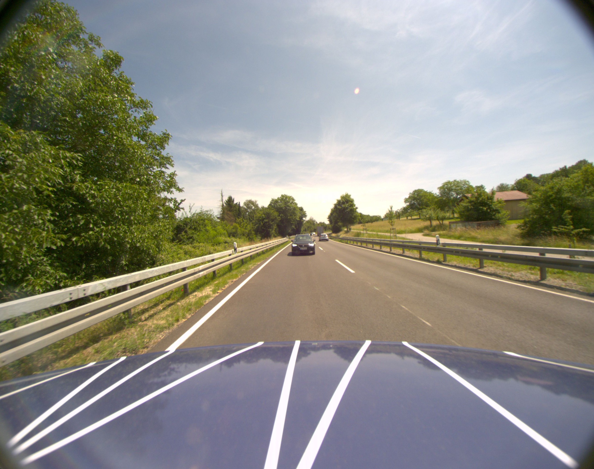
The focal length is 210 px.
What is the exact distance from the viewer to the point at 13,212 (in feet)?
18.9

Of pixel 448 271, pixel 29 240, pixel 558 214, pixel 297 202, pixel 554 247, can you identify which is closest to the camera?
pixel 29 240

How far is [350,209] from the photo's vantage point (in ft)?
171

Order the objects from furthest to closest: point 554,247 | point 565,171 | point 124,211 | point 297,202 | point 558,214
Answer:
point 565,171 → point 297,202 → point 558,214 → point 554,247 → point 124,211

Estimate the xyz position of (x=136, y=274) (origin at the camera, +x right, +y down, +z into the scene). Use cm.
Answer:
(-856, 201, 1101)

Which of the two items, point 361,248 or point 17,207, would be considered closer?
point 17,207

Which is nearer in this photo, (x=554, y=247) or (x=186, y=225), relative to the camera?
(x=554, y=247)

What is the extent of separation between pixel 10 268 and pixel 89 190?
2962 mm

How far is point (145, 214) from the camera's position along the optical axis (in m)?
8.31

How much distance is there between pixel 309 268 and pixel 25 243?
8.83 metres

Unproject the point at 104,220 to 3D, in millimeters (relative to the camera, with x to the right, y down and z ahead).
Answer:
(-7696, -638, 8291)

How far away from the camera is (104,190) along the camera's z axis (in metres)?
7.34

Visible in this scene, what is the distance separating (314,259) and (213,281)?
7251mm

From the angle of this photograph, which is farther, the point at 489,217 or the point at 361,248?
the point at 489,217

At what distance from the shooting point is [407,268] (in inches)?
375

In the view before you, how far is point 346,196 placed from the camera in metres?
53.9

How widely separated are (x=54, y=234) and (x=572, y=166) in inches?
5007

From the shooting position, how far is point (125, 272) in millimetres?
9745

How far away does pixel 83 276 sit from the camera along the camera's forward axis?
8.36m

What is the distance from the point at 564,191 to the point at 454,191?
56166 millimetres

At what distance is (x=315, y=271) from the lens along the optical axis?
30.6 feet

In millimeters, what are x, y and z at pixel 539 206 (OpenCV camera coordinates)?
(20181, -2555, 17468)

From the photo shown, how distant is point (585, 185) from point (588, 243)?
4489 mm
